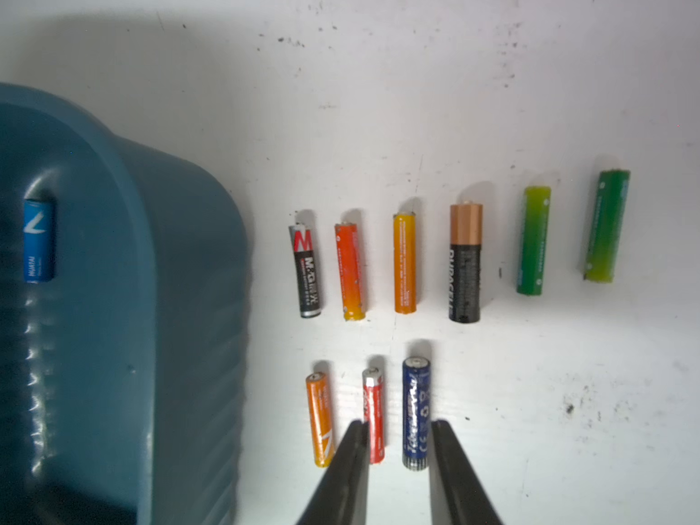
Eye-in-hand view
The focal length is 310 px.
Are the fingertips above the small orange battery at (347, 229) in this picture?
No.
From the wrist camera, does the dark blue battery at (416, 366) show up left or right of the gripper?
The dark blue battery at (416, 366) is positioned to the gripper's right.
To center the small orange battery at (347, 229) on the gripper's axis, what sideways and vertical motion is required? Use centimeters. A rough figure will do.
To line the gripper up with the small orange battery at (347, 229) in its own frame, it should move 2 cm left and 4 cm up.
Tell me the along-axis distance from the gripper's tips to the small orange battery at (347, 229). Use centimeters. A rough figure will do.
The along-axis distance from the fingertips to the small orange battery at (347, 229) works out to 7 cm.
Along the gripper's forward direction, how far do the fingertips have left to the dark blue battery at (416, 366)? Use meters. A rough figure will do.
The gripper's remaining advance to be level with the dark blue battery at (416, 366) is 0.04 m.
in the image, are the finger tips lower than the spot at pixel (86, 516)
No.
